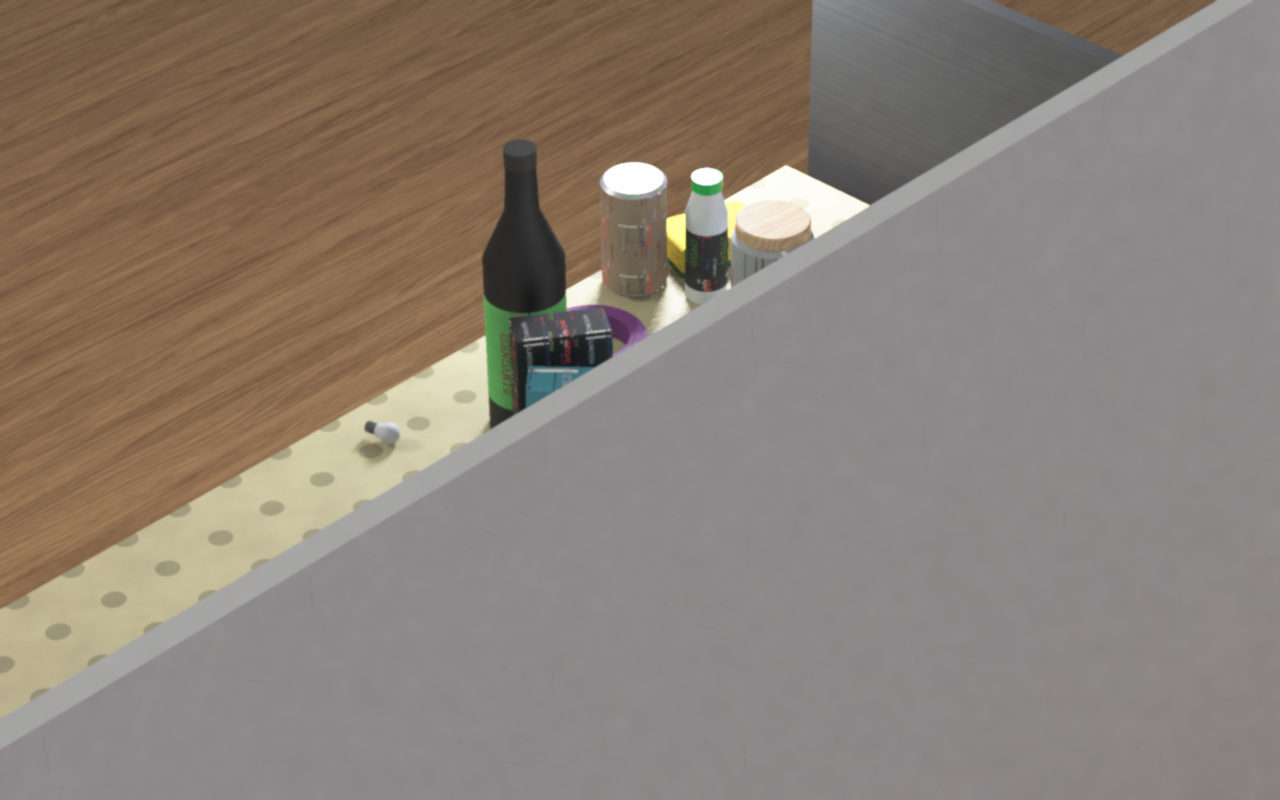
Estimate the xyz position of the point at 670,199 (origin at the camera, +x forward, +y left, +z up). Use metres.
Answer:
(4.390, -0.045, 0.297)

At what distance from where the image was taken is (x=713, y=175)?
9.517 ft

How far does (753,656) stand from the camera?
211.2 centimetres

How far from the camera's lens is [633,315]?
290.4 centimetres

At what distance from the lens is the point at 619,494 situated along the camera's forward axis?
1908 millimetres

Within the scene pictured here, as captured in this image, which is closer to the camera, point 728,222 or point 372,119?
point 728,222

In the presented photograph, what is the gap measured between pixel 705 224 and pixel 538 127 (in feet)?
5.545

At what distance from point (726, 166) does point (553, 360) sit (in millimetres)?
1905

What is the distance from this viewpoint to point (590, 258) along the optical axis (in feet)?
13.982

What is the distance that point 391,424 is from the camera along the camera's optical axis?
2.767 m

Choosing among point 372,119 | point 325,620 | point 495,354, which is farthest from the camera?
point 372,119

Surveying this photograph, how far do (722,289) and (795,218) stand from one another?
6.19 inches

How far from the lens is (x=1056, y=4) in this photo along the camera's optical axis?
4873mm

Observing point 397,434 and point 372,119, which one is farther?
point 372,119

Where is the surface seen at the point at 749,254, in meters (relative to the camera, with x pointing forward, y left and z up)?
(2.817, -0.104, 0.138)

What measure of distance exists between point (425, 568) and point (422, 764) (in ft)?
0.498

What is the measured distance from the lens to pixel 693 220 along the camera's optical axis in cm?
290.9

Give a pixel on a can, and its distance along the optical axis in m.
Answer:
(633, 229), 2.921 m
